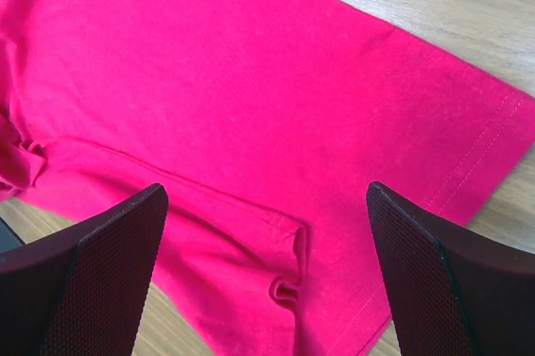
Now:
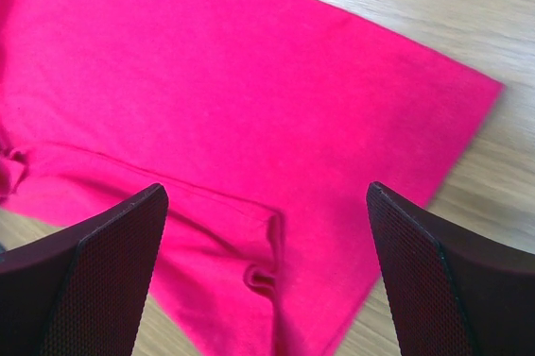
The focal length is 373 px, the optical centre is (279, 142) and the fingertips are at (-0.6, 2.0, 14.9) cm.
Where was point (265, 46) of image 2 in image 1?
[299, 54]
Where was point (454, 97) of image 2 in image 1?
[501, 119]
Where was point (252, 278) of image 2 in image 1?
[277, 290]
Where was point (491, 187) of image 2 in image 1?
[534, 214]
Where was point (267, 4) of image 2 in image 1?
[305, 11]
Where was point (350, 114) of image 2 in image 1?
[386, 129]
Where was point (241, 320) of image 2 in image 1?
[262, 331]
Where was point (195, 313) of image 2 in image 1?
[215, 322]
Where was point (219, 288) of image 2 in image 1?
[241, 297]
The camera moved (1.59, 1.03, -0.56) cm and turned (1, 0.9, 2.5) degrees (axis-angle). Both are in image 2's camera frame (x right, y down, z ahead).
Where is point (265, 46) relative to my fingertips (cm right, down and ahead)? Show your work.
Same point in image 1: (299, 54)
Lens distortion: small
Without the rotation = (299, 54) rotated by (-1, -0.9, -2.5) degrees = (289, 60)
Disparity in x = 289 − 265 = 24 px
Pixels from centre = 289 − 279 = 10 px
Depth = (focal length × move right − pixels from centre × move ahead) / disparity = (373 × 1.59 − 10 × (-0.56)) / 24 = (593.07 − (-5.6)) / 24 = 598.67 / 24 = 24.9 cm
Right of the camera = (x − centre x) × depth / focal length = (265 − 279) × 24.9 / 373 = -0.9 cm
Down from the camera = (y − centre y) × depth / focal length = (46 − 142) × 24.9 / 373 = -6.4 cm
From the fingertips = (right, down, depth) − fingertips = (-0.9, -6.4, 24.9) − (-0.6, 2.0, 14.9) = (-0.3, -8.4, 10.0) cm
Would closing now pinch that exact spot? no
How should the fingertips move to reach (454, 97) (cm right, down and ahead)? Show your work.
Same point in image 1: (501, 119)
Lens distortion: small
Without the rotation = (501, 119) rotated by (-1, -0.9, -2.5) degrees = (492, 116)
Disparity in x = 492 − 454 = 38 px
Pixels from centre = 492 − 279 = 213 px
Depth = (focal length × move right − pixels from centre × move ahead) / disparity = (373 × 1.59 − 213 × (-0.56)) / 38 = (593.07 − (-119.28)) / 38 = 712.35 / 38 = 18.7 cm
Right of the camera = (x − centre x) × depth / focal length = (454 − 279) × 18.7 / 373 = 8.8 cm
Down from the camera = (y − centre y) × depth / focal length = (97 − 142) × 18.7 / 373 = -2.3 cm
From the fingertips = (right, down, depth) − fingertips = (8.8, -2.3, 18.7) − (-0.6, 2.0, 14.9) = (9.4, -4.3, 3.8) cm
Would closing now pinch that exact spot? no
